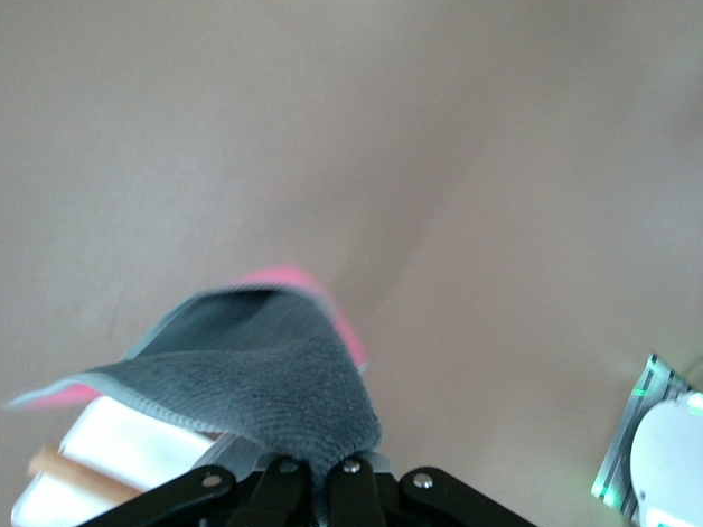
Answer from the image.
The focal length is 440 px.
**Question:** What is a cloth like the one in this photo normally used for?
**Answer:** Wiping or drying things

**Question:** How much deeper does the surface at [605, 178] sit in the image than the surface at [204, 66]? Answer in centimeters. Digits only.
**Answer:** 16.2

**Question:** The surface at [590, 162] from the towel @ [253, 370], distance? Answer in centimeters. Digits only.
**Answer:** 54.4

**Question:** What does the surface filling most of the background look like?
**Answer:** A plain, smooth beige-grey surface

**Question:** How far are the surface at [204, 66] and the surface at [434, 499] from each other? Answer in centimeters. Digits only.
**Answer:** 39.5

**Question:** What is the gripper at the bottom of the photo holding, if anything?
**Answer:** It is holding a grey and pink cloth.

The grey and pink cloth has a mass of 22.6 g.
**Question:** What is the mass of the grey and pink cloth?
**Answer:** 22.6 g

